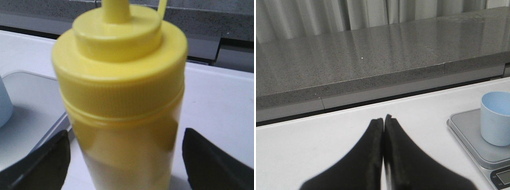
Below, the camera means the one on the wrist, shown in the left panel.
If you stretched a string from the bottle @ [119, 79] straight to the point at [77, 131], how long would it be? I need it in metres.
Somewhere around 0.043 m.
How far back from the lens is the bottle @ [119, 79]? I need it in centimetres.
Somewhere near 6.7 cm.
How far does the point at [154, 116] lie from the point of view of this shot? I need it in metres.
Depth: 0.081 m.
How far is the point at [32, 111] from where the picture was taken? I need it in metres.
0.237 m.
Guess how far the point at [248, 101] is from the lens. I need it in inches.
About 10.8 in.
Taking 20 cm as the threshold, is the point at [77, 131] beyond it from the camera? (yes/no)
No
